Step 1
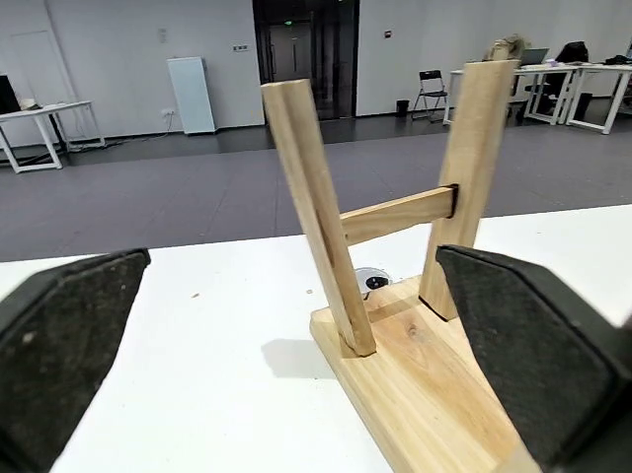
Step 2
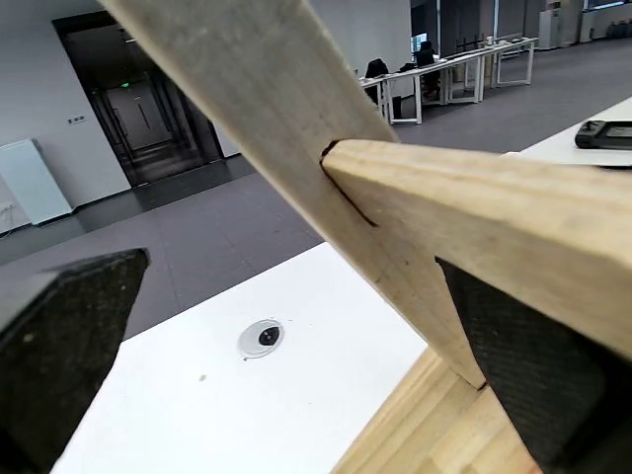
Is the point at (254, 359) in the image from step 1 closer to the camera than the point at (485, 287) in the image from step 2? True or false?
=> False.
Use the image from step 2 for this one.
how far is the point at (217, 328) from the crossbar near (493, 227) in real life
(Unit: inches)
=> About 13.9 inches.
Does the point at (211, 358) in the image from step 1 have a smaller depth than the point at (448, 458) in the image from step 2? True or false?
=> False.
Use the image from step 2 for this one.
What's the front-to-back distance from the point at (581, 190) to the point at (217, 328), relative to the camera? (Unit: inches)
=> About 12.4 inches.
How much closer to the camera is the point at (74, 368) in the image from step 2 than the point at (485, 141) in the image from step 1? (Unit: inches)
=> 5.8 inches.
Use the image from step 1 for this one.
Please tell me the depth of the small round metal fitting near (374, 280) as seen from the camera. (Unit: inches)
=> About 14.5 inches.
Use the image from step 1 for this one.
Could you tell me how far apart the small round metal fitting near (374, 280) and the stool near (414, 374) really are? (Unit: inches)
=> About 5.8 inches.
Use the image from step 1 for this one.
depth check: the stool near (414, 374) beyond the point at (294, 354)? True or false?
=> False.
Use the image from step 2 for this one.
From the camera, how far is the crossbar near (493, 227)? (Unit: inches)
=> About 1.7 inches.
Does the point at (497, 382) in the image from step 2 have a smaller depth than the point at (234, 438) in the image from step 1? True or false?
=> True.
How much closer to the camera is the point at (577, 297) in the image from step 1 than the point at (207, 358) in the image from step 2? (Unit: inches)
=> 10.2 inches.
